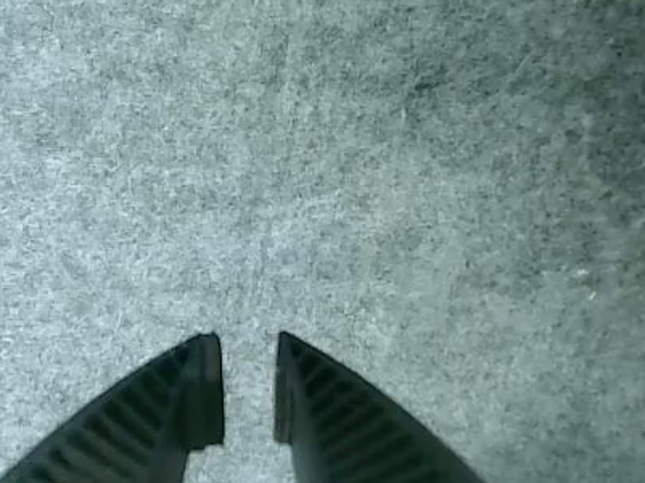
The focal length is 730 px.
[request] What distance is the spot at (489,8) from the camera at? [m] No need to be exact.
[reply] 0.18 m
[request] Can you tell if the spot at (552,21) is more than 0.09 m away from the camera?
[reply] yes
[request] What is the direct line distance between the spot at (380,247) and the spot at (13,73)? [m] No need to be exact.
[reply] 0.10 m
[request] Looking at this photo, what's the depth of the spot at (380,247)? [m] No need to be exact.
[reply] 0.20 m
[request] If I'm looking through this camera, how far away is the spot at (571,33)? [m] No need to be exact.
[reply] 0.19 m
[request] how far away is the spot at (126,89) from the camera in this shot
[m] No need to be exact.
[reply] 0.18 m
